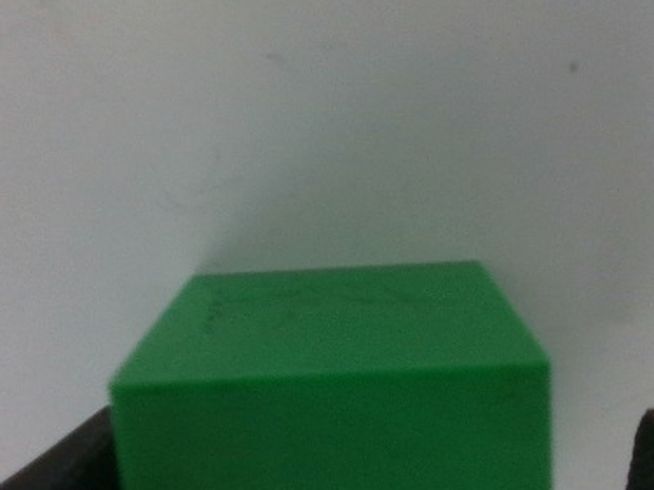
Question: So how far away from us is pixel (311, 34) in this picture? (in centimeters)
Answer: It's 13.4 centimeters away.

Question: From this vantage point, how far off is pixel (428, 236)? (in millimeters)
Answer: It's 141 millimeters away.

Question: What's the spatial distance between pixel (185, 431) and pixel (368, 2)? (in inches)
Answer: The distance is about 3.0 inches.

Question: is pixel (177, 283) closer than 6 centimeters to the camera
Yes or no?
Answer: no

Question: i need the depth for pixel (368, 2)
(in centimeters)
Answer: Its depth is about 13.2 centimeters.

